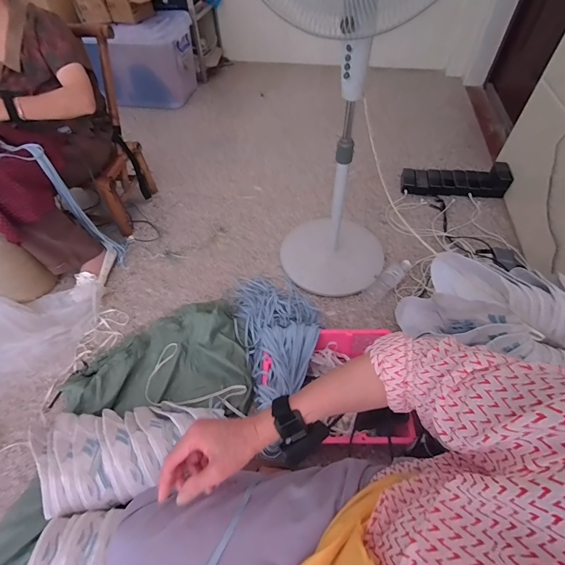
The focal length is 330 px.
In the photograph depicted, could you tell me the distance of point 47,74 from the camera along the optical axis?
1.064 m

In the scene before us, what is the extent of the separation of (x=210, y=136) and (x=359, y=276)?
1.330 m

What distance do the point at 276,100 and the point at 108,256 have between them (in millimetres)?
1648

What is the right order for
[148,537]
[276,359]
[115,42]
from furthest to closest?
[115,42], [276,359], [148,537]

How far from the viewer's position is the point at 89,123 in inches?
46.53

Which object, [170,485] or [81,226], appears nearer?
[170,485]

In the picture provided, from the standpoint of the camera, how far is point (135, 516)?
0.408 metres

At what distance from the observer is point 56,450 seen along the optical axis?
75.5 cm

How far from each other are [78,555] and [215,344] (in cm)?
53.4

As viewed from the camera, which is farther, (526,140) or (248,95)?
(248,95)

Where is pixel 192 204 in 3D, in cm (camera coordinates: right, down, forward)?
(-42.8, -37.1, 156.0)

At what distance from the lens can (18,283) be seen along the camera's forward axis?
1143 mm

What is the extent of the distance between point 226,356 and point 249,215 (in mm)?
729

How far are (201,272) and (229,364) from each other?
0.448 metres

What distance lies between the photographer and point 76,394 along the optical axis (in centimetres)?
91.5

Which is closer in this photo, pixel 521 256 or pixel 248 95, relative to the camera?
pixel 521 256

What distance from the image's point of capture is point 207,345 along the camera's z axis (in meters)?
0.991

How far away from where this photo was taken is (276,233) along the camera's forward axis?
140.2 cm

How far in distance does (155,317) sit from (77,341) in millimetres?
256

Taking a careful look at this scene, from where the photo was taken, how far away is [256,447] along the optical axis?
41.5 cm

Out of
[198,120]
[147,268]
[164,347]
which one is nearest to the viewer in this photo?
[164,347]

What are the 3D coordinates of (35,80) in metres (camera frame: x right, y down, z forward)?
(-0.803, -0.658, 1.067)

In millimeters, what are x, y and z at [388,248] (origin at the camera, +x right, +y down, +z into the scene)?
(453, -147, 1404)
